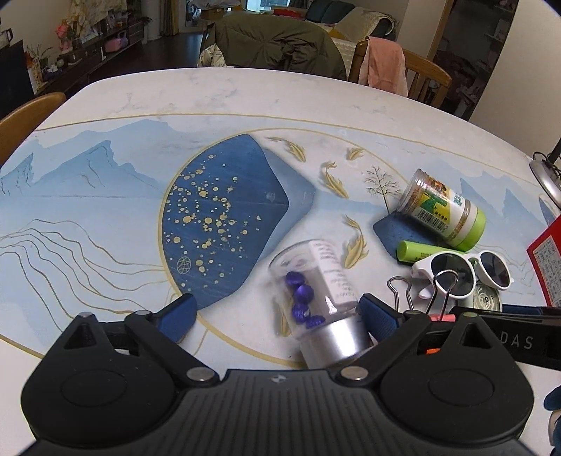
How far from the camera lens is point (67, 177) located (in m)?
0.205

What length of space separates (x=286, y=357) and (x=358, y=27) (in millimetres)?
2220

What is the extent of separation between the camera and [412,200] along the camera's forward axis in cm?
19.8

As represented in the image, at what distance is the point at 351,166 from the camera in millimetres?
257

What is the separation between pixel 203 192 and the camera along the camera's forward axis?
0.694ft

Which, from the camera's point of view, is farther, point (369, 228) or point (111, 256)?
point (369, 228)

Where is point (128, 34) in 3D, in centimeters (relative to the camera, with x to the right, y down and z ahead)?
(-202.9, -272.6, 235.4)

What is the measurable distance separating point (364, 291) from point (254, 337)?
0.083 meters

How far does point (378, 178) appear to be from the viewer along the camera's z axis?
252 mm

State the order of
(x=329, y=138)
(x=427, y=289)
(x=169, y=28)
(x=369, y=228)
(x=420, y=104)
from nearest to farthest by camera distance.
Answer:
(x=427, y=289)
(x=369, y=228)
(x=329, y=138)
(x=420, y=104)
(x=169, y=28)

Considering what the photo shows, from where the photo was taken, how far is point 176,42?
2885 millimetres

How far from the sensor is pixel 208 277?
168 mm

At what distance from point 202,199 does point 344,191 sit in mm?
126

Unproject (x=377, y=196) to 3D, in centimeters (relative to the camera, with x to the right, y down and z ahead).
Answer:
(9.4, -3.5, 23.6)

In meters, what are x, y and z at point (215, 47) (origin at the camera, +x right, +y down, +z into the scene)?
(-0.245, -0.732, 0.822)

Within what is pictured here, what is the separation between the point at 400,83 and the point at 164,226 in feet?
3.528

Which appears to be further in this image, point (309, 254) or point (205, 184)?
point (205, 184)

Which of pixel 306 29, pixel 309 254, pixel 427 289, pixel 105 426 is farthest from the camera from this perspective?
pixel 306 29

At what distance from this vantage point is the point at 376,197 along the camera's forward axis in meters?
0.235

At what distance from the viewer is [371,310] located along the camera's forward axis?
0.397 feet

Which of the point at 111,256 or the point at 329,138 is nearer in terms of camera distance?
the point at 111,256

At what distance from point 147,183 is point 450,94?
144.08 inches

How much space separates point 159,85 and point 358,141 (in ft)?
1.033
